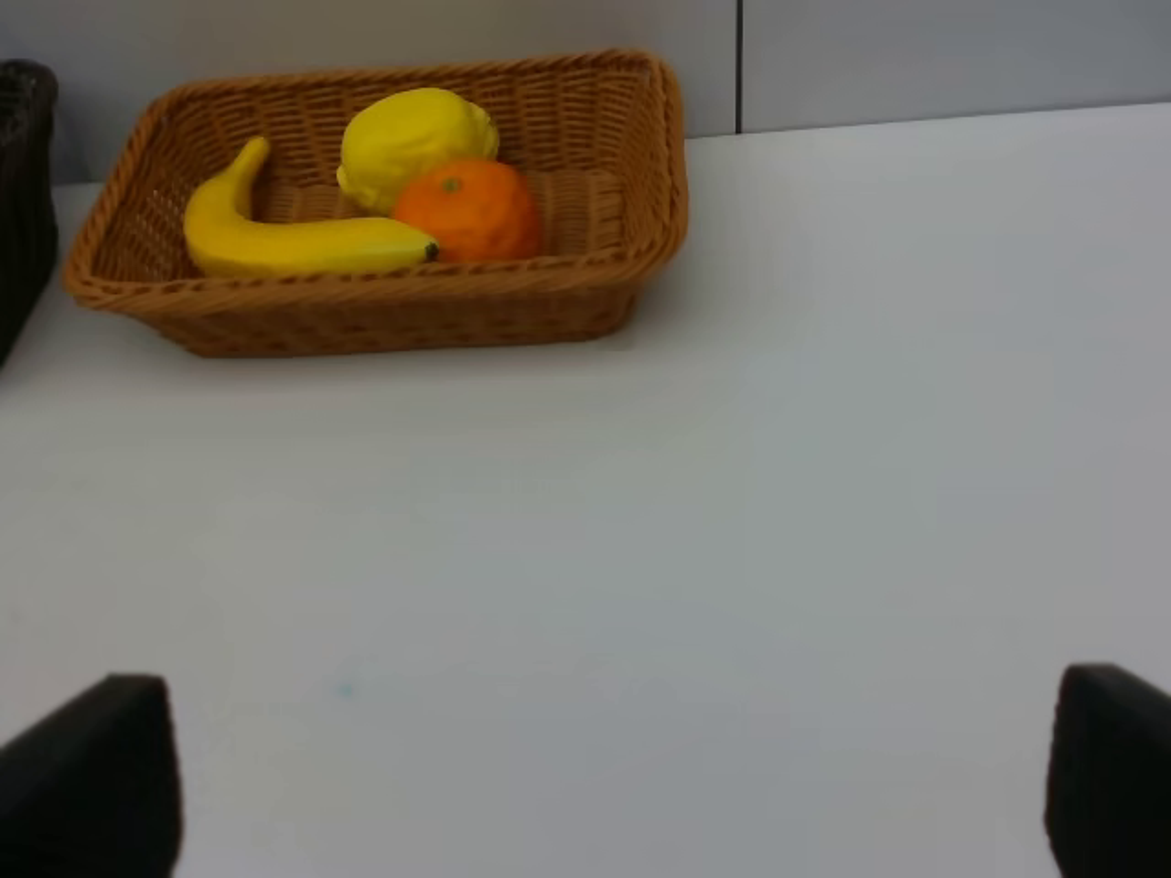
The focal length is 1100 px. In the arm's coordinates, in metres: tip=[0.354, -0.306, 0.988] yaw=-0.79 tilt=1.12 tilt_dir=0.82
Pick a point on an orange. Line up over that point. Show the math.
Orange: at (472, 209)
Spot straight below the gripper: below the picture
Gap right in the picture: about -0.071 m
Gap up in the picture: about 0.382 m
Picture right, in the arm's axes = (cos(yaw), sin(yaw)) = (cos(-0.79), sin(-0.79)) = (0.704, -0.710)
Picture up, in the arm's axes = (-sin(yaw), cos(yaw)) = (0.710, 0.704)
Move = gap right * picture right + gap up * picture up = -0.071 * (0.704, -0.710) + 0.382 * (0.710, 0.704) = (0.221, 0.319) m
New position = tip + move = (0.354, -0.306) + (0.221, 0.319) = (0.575, 0.013) m
Length of the move = sqrt(0.221^2 + 0.319^2) = 0.388 m
Already lined up (within 0.02 m)? 0.388 >= 0.02, so no
